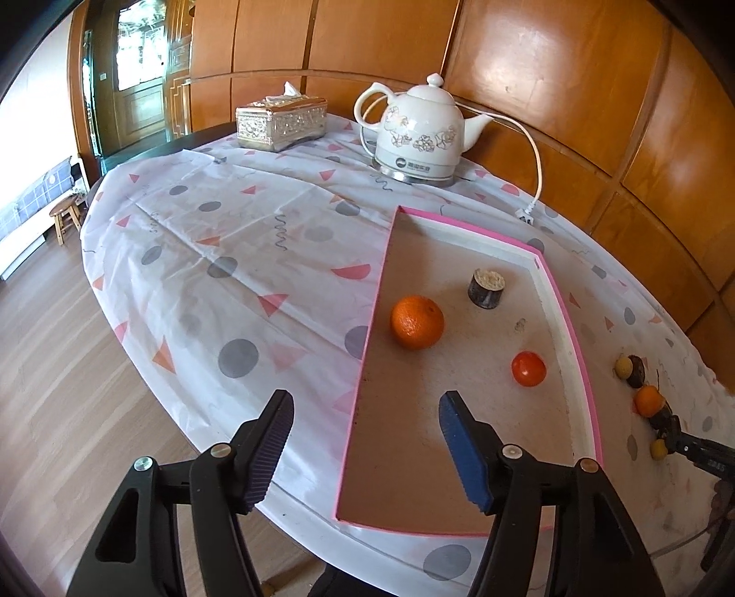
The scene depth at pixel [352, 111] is 55 centimetres.
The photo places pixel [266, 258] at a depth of 26 centimetres.
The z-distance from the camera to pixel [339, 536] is 14 centimetres.
